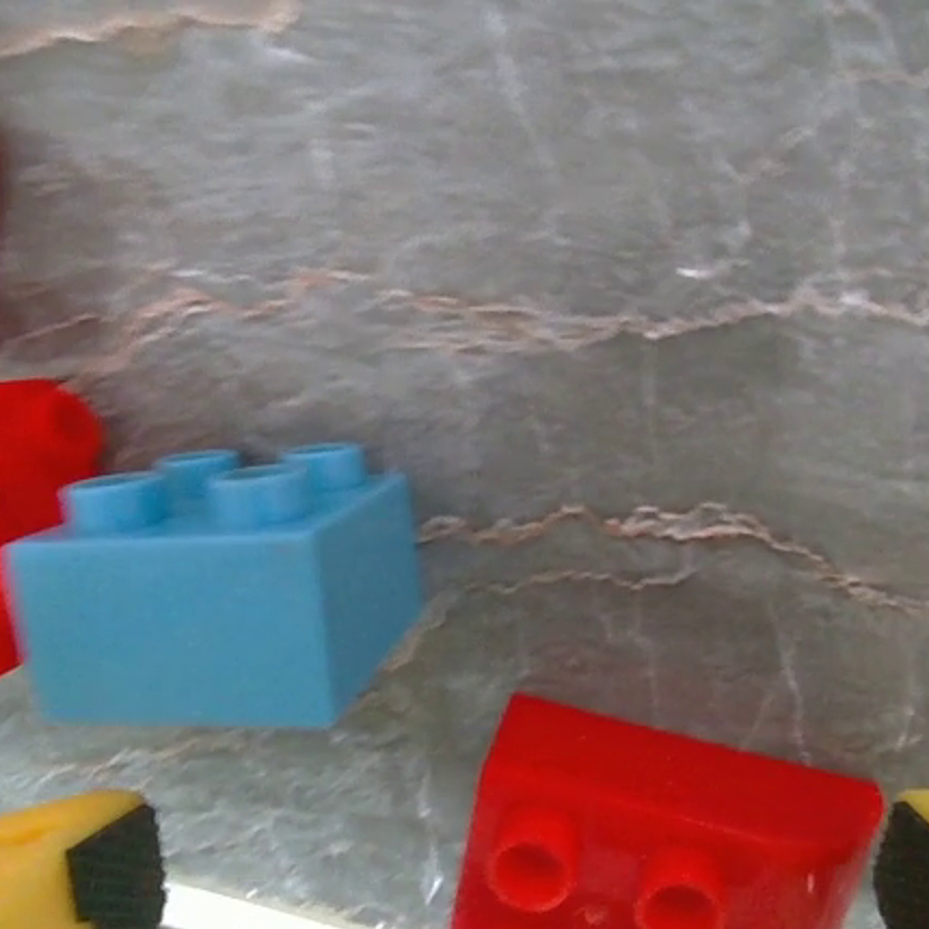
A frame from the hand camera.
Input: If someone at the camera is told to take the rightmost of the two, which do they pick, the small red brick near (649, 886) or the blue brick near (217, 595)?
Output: The small red brick.
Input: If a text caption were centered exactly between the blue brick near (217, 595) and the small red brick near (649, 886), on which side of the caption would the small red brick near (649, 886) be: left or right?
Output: Right.
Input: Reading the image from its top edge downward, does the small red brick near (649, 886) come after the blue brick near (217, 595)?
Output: Yes.
